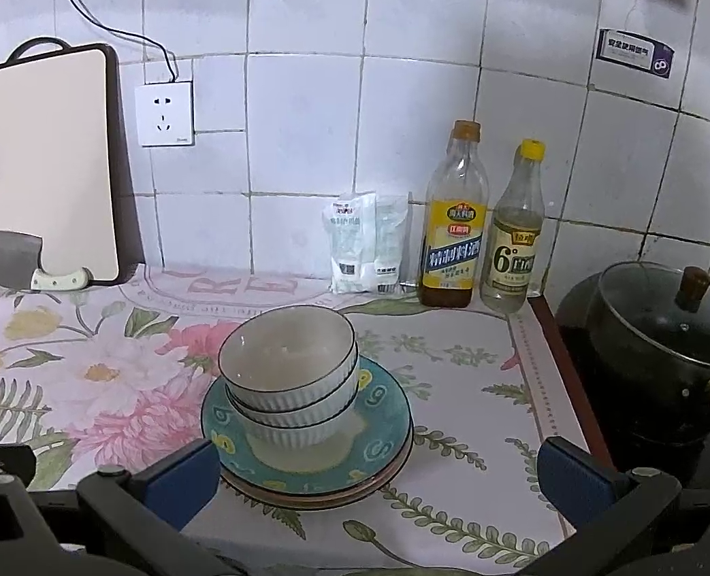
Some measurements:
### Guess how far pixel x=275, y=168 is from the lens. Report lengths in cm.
69.7 centimeters

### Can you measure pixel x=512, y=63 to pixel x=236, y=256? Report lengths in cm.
49.3 centimeters

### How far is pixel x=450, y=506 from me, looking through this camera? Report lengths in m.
0.430 meters

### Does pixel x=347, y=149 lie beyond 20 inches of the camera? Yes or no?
yes

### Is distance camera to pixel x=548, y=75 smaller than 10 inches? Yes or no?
no

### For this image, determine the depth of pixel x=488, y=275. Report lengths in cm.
70.7 centimeters

